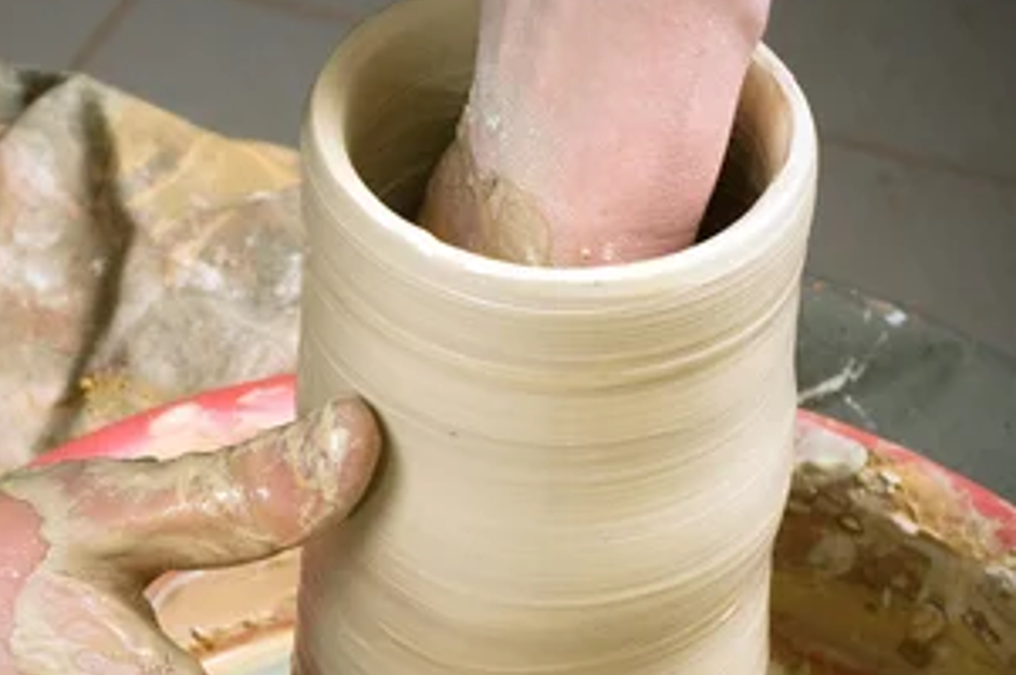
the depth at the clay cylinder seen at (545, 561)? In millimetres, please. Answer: Roughly 847 millimetres from the viewpoint.
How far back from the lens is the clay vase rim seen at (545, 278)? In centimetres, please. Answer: 80.7 centimetres or so.
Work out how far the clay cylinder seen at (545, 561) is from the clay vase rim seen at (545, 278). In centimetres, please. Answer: approx 7.8 centimetres
